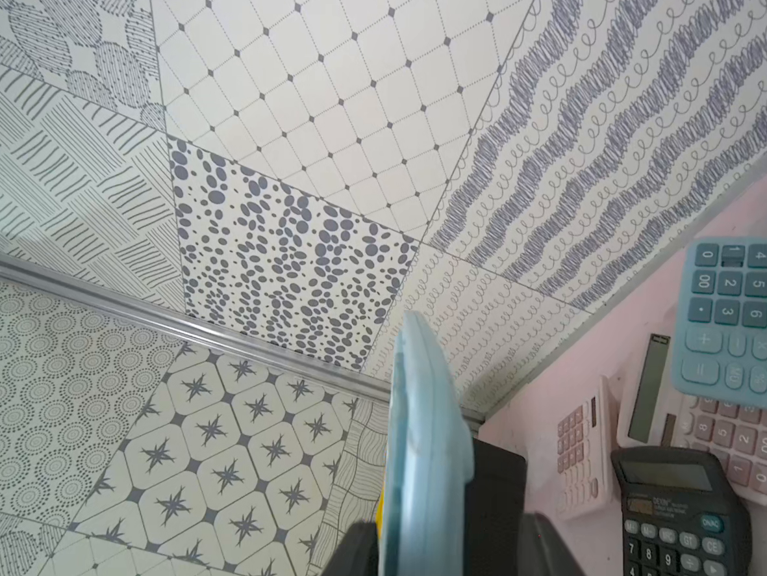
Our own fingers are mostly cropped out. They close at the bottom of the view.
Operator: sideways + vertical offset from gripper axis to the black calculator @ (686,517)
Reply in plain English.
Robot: In the end effector's frame, pointing the fingers straight at the black calculator @ (686,517) calls for a shift of 19cm to the right and 21cm down.
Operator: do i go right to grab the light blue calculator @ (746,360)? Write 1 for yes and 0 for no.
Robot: 1
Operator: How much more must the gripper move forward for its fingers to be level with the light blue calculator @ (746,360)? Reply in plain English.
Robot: Measured along the approach axis, the fingertips are short of the light blue calculator @ (746,360) by 19cm.
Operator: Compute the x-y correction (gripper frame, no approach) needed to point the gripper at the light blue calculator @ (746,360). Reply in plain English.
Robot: To center the light blue calculator @ (746,360) on the tool axis, the gripper moves 21cm to the right and 9cm down.
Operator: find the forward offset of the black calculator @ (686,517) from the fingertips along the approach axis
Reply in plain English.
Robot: Measured along the approach axis, the fingertips are short of the black calculator @ (686,517) by 17cm.
